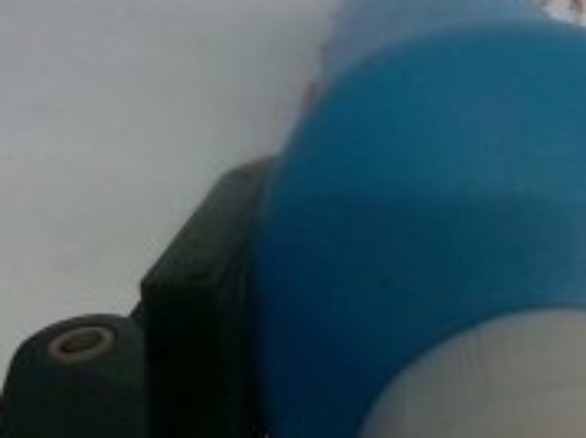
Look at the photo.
more distant: the bottle seen at column 495, row 194 or the spot at pixel column 11, row 102: the spot at pixel column 11, row 102
the spot at pixel column 37, row 184 depth: 246 mm
the spot at pixel column 18, row 158 depth estimate: 244 mm
the spot at pixel column 319, row 4 or the spot at pixel column 342, row 282 farther away: the spot at pixel column 319, row 4
the spot at pixel column 165, row 374 camera range: 79 mm
